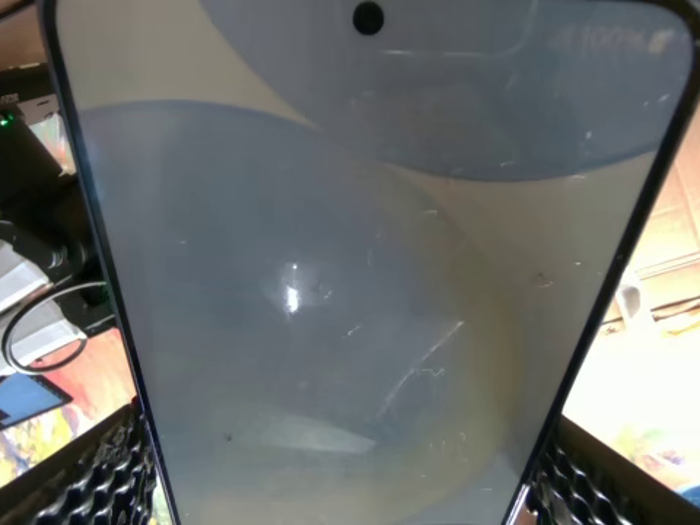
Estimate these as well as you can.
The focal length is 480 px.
Prompt: Find the phone and give the pixel.
Response: [366, 263]

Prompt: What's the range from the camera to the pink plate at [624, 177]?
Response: I don't see the pink plate anywhere in the frame.

